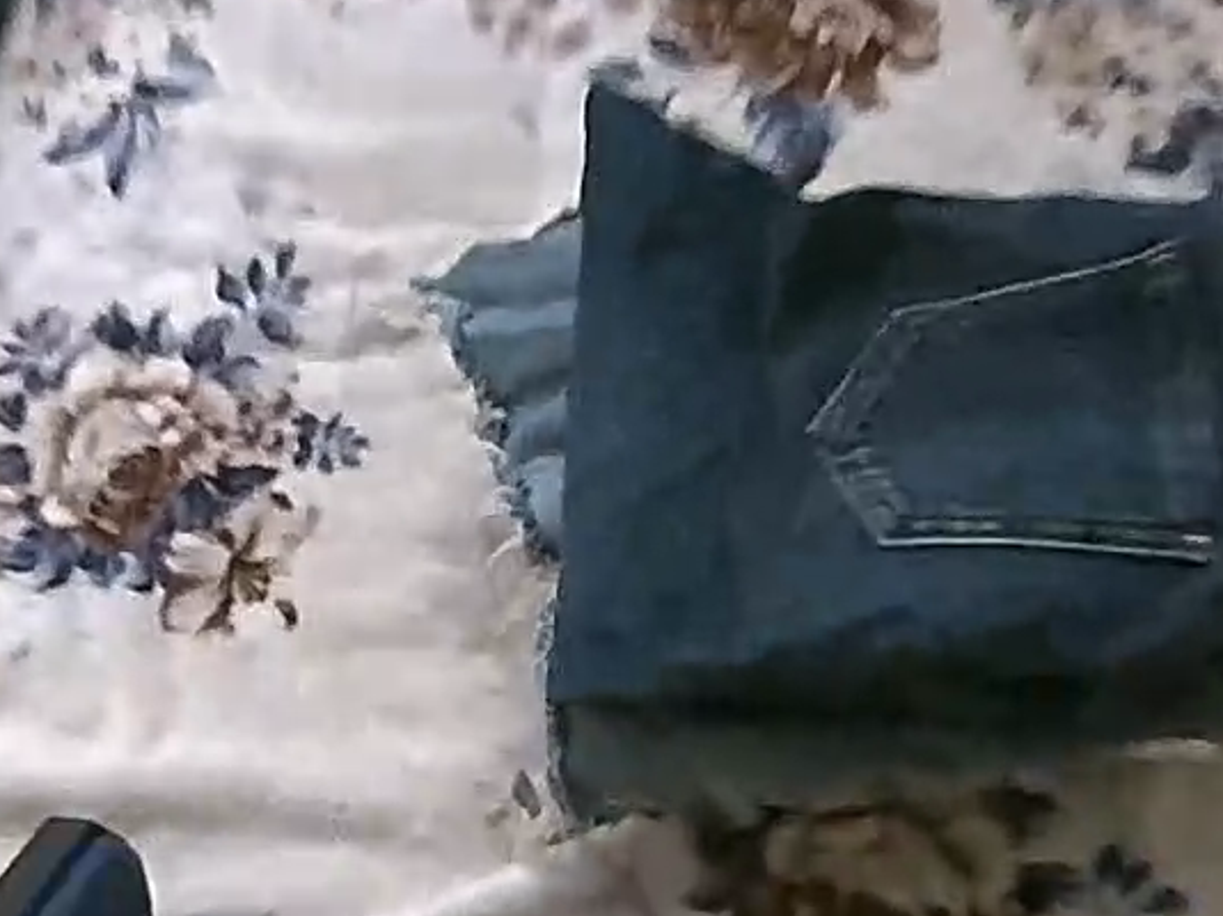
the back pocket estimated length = 129 mm
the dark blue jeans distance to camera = 434 mm
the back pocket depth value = 436 mm
